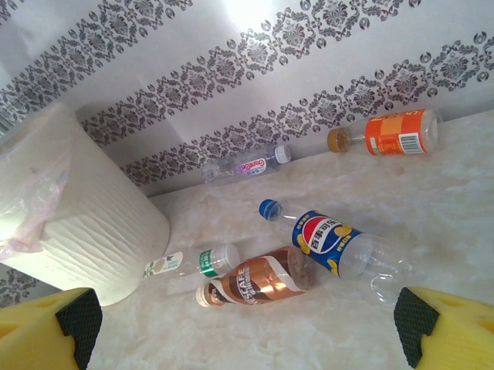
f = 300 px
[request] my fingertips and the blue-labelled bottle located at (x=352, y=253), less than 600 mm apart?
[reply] Yes.
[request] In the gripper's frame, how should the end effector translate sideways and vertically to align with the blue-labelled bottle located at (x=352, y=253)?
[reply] 112 mm to the right / 130 mm down.
